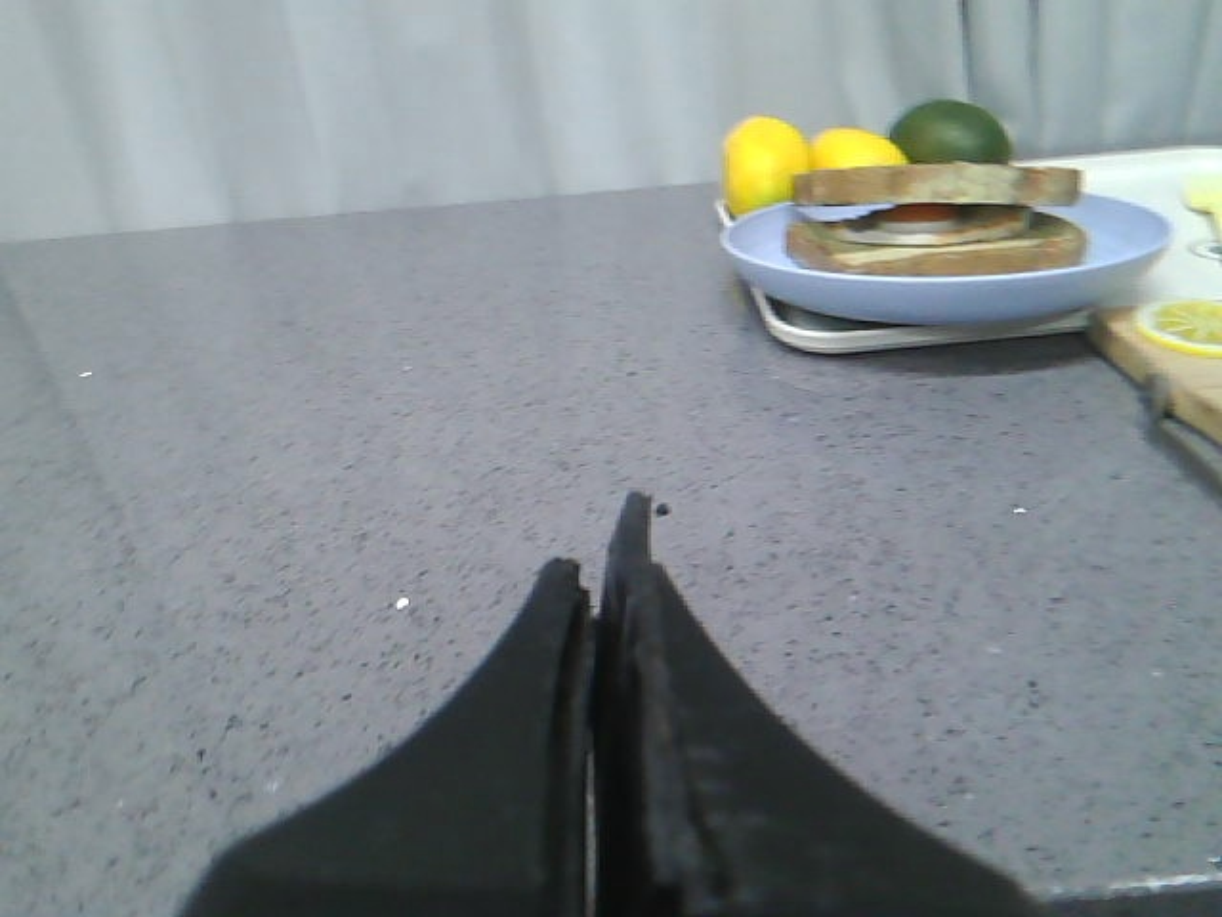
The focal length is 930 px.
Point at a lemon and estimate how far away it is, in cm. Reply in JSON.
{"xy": [766, 148], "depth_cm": 62.7}
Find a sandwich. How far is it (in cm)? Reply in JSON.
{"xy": [944, 218], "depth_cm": 48.6}
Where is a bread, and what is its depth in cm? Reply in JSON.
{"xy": [930, 182], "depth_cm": 46.7}
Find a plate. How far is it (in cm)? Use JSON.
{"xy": [1127, 234], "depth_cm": 50.2}
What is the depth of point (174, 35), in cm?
71.1
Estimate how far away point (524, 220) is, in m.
0.738
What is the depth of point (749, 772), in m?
0.073
